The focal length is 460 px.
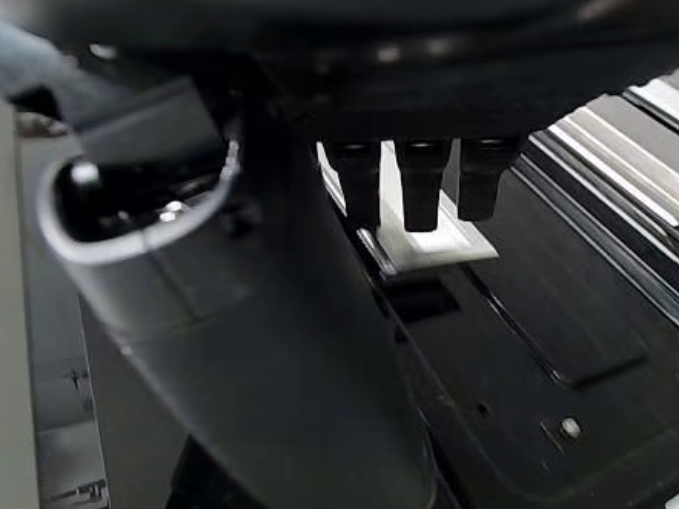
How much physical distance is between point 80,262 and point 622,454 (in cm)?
19.3

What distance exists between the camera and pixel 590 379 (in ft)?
0.620

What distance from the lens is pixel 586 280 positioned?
9.22 inches

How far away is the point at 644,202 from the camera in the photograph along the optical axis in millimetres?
290

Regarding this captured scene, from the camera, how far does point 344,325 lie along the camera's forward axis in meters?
0.061

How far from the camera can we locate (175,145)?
5.3 cm

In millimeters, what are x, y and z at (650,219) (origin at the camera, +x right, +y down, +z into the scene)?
(199, -23, 278)

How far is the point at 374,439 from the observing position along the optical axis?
0.217ft

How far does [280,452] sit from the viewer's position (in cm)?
6.2

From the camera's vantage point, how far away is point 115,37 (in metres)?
0.049

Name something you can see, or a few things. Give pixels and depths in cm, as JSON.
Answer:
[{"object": "black dishwasher door", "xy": [593, 379], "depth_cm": 18.9}]

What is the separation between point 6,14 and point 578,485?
0.190m

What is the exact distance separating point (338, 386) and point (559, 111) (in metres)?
0.049

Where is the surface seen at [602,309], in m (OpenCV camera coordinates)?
(0.133, 0.028, 0.220)

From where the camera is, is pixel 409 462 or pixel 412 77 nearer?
pixel 412 77

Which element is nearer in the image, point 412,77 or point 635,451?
point 412,77

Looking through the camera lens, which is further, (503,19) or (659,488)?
(659,488)

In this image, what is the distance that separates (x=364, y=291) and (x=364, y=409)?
0.055 feet
